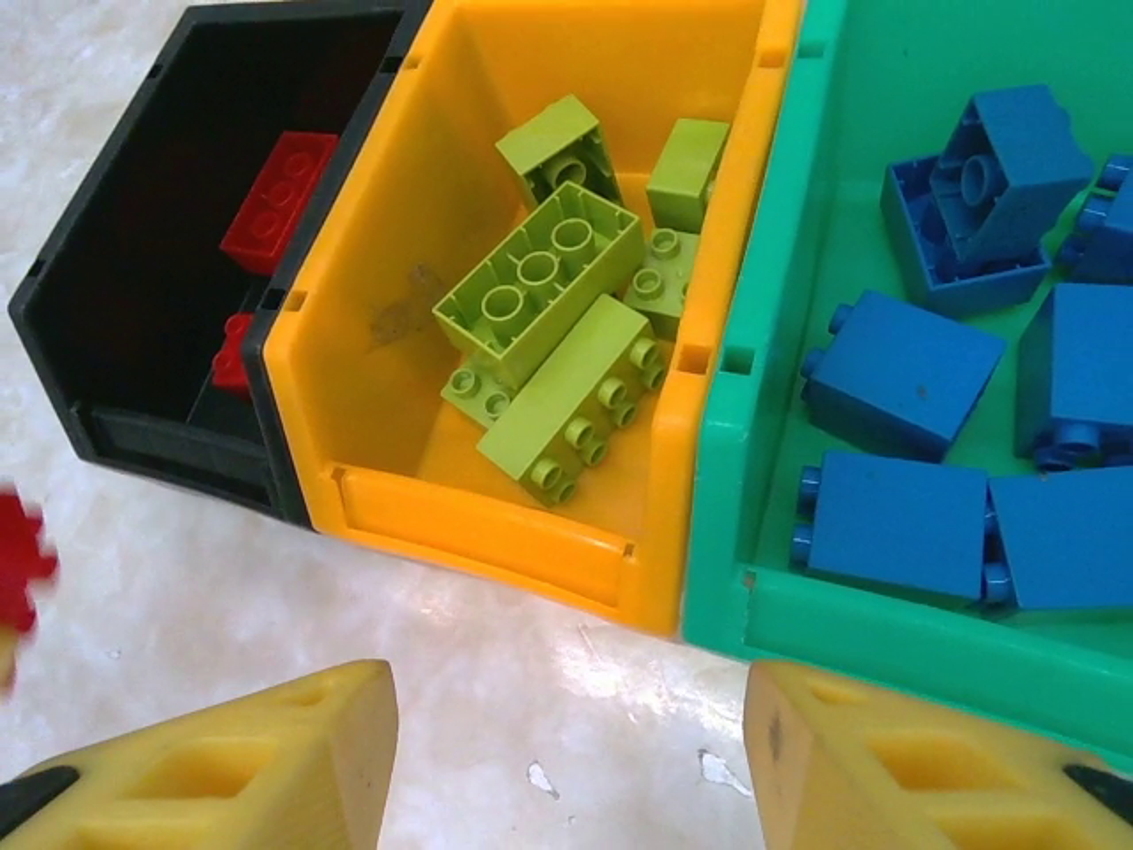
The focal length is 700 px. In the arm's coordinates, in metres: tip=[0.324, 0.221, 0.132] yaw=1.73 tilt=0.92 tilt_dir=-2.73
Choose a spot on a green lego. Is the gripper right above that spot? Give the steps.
Green lego: at (585, 394)
Going straight down, the gripper lands at: (702, 722)
Error right in the image ≈ -0.021 m
Error up in the image ≈ 0.089 m
Image right, in the arm's axes = (cos(yaw), sin(yaw)) = (cos(1.73), sin(1.73)) = (-0.159, 0.987)
Image up, in the arm's axes = (-sin(yaw), cos(yaw)) = (-0.987, -0.159)
Move = error right × image right + error up × image up = -0.021 × (-0.159, 0.987) + 0.089 × (-0.987, -0.159) = (-0.085, -0.035) m
Target = tip + move = (0.324, 0.221) + (-0.085, -0.035) = (0.239, 0.186) m
Distance to move = √((-0.085)² + (-0.035)²) = 0.092 m
Lined up (within 0.02 m)? 0.092 ≥ 0.02, so no
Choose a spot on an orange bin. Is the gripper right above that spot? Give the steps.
Orange bin: at (372, 264)
Going straight down, the gripper lands at: (702, 722)
Error right in the image ≈ -0.078 m
Error up in the image ≈ 0.127 m
Image right, in the arm's axes = (cos(yaw), sin(yaw)) = (cos(1.73), sin(1.73)) = (-0.159, 0.987)
Image up, in the arm's axes = (-sin(yaw), cos(yaw)) = (-0.987, -0.159)
Move = error right × image right + error up × image up = -0.078 × (-0.159, 0.987) + 0.127 × (-0.987, -0.159) = (-0.113, -0.097) m
Target = tip + move = (0.324, 0.221) + (-0.113, -0.097) = (0.211, 0.124) m
Distance to move = √((-0.113)² + (-0.097)²) = 0.149 m
Lined up (within 0.02 m)? 0.149 ≥ 0.02, so no
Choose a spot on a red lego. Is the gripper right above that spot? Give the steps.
Red lego: at (266, 222)
Going straight down, the gripper lands at: (702, 722)
Error right in the image ≈ -0.166 m
Error up in the image ≈ 0.203 m
Image right, in the arm's axes = (cos(yaw), sin(yaw)) = (cos(1.73), sin(1.73)) = (-0.159, 0.987)
Image up, in the arm's axes = (-sin(yaw), cos(yaw)) = (-0.987, -0.159)
Move = error right × image right + error up × image up = -0.166 × (-0.159, 0.987) + 0.203 × (-0.987, -0.159) = (-0.174, -0.196) m
Target = tip + move = (0.324, 0.221) + (-0.174, -0.196) = (0.150, 0.025) m
Distance to move = √((-0.174)² + (-0.196)²) = 0.262 m
Lined up (within 0.02 m)? 0.262 ≥ 0.02, so no
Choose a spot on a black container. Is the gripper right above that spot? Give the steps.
Black container: at (119, 309)
Going straight down, the gripper lands at: (702, 722)
Error right in the image ≈ -0.201 m
Error up in the image ≈ 0.148 m
Image right, in the arm's axes = (cos(yaw), sin(yaw)) = (cos(1.73), sin(1.73)) = (-0.159, 0.987)
Image up, in the arm's axes = (-sin(yaw), cos(yaw)) = (-0.987, -0.159)
Move = error right × image right + error up × image up = -0.201 × (-0.159, 0.987) + 0.148 × (-0.987, -0.159) = (-0.114, -0.222) m
Target = tip + move = (0.324, 0.221) + (-0.114, -0.222) = (0.210, -0.001) m
Distance to move = √((-0.114)² + (-0.222)²) = 0.250 m
Lined up (within 0.02 m)? 0.250 ≥ 0.02, so no
